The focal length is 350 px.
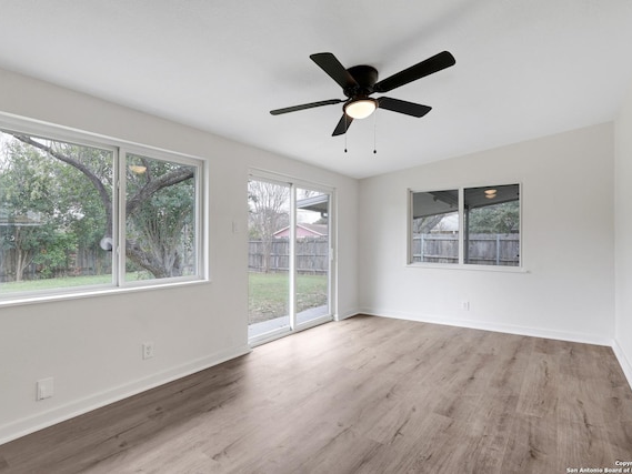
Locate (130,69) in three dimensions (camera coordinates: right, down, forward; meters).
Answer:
(-1.19, -1.07, 2.21)

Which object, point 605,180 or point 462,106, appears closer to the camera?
point 462,106

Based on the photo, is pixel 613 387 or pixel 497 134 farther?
pixel 497 134

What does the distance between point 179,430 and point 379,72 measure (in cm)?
280

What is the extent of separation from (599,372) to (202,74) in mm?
4246

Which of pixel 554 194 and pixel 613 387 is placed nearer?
pixel 613 387

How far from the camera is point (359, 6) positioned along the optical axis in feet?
6.06

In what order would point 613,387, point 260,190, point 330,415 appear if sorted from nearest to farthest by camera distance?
point 330,415
point 613,387
point 260,190

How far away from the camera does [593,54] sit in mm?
2579

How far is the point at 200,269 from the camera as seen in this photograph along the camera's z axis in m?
3.41

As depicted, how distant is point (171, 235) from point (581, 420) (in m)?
3.48

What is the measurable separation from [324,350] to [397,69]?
112 inches

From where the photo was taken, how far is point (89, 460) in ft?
6.33

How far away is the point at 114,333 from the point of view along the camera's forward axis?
8.64 ft

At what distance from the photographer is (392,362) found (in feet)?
11.6

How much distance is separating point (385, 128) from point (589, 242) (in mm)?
2805

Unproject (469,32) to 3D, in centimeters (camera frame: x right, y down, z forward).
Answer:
(94, -125, 217)

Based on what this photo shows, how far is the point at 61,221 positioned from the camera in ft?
8.03

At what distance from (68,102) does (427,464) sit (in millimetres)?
3232

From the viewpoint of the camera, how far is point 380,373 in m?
3.23

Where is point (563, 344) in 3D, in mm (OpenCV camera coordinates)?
(2882, 1257, 4165)

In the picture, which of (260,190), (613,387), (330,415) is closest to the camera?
(330,415)

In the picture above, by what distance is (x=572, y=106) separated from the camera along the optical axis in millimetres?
3520
